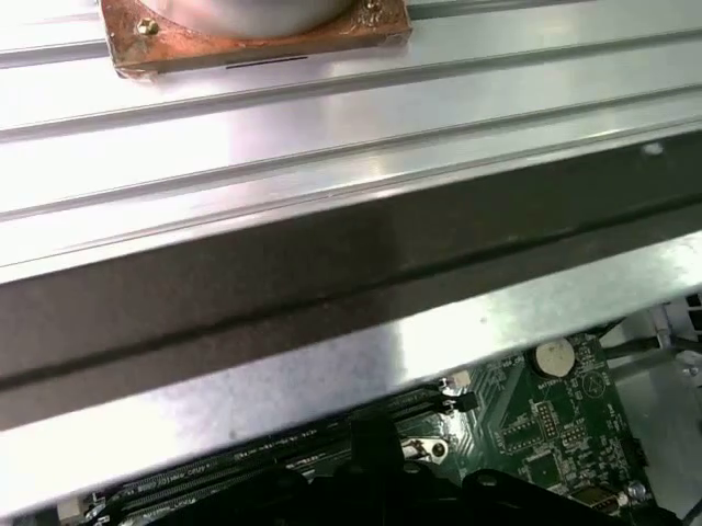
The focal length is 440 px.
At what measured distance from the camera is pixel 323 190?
0.710 ft

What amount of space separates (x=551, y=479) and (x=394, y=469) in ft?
0.412

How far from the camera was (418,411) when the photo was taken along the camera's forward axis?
18.9 centimetres

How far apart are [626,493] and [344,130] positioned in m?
0.222

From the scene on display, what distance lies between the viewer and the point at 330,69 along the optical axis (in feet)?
0.768

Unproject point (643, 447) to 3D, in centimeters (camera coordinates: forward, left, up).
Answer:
(20.3, -13.9, -8.5)

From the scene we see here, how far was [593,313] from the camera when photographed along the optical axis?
4.6cm

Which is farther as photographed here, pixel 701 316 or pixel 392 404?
pixel 701 316

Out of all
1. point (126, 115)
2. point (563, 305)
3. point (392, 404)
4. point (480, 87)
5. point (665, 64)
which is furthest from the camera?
point (665, 64)

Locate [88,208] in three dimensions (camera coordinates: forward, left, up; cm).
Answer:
(19.6, 11.8, 2.7)

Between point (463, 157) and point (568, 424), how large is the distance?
0.142 metres

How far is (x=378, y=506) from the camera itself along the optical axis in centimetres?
9.0

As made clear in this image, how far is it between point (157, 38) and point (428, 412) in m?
0.219

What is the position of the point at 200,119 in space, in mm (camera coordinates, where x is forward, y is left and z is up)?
(216, 74, 74)

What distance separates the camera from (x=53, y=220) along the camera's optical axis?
0.192m

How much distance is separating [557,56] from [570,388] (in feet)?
0.635

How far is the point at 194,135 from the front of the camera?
0.213 m

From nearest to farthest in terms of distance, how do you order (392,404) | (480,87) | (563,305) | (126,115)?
(563,305), (392,404), (126,115), (480,87)

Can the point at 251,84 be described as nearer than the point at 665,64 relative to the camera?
Yes

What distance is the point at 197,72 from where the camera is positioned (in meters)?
0.220

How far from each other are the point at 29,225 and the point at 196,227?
71 mm

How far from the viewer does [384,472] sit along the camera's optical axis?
0.354 ft

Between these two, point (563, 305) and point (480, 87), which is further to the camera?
point (480, 87)
